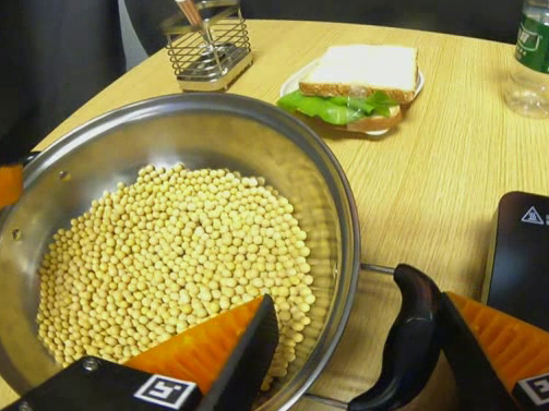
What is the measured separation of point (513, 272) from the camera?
14.7 centimetres

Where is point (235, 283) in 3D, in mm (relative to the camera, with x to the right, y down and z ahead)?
(-26, 55, 212)

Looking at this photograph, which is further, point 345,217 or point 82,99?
point 82,99

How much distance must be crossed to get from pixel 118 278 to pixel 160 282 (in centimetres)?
3.5

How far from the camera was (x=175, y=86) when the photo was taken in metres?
0.44

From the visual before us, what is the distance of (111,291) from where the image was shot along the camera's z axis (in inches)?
8.59

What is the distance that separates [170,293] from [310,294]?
89 millimetres

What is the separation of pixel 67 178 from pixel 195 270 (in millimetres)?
138

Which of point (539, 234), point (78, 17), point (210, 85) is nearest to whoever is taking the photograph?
point (539, 234)

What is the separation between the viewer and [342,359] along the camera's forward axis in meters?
0.19

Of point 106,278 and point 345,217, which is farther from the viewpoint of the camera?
point 106,278

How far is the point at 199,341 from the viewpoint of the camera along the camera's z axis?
0.390ft

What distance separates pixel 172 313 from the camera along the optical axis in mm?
203

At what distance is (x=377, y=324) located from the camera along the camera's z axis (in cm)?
20.3

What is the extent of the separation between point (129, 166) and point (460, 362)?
26.9cm

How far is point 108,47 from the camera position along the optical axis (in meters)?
0.63

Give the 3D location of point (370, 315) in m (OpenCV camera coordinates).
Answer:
(0.057, 0.082, 0.209)

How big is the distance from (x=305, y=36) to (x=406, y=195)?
366mm

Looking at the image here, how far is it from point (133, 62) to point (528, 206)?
0.84 metres

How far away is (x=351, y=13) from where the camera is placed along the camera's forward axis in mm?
511

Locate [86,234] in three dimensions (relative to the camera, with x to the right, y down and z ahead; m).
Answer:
(-0.149, 0.032, 0.245)

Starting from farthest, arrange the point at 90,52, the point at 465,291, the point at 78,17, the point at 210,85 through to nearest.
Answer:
the point at 90,52
the point at 78,17
the point at 210,85
the point at 465,291

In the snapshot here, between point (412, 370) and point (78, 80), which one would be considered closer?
point (412, 370)
